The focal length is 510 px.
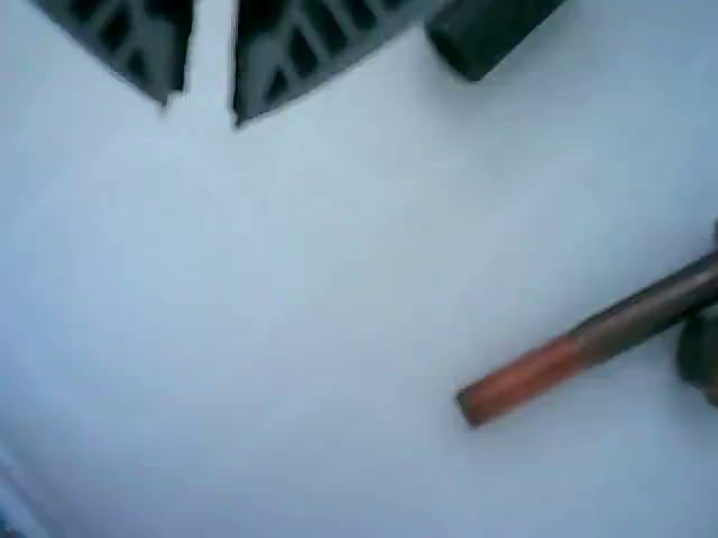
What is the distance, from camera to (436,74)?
27.8cm

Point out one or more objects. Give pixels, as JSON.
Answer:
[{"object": "dark sleeve", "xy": [488, 33]}]

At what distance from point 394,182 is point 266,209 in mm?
70

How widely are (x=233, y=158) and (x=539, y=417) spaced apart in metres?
0.220

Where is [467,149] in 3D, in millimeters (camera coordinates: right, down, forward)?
(63, -62, 281)

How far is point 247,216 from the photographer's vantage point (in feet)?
0.872

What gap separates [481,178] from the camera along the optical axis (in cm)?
28.3

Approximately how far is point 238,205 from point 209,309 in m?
0.056

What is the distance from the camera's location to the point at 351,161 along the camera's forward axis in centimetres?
27.3

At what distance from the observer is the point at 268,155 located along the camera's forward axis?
0.875ft

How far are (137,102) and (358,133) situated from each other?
11.3 cm

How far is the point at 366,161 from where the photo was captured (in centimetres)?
27.4

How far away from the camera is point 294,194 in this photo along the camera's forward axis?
0.269 meters

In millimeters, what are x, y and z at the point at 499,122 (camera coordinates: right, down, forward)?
(82, -77, 284)

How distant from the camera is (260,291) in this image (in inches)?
10.52
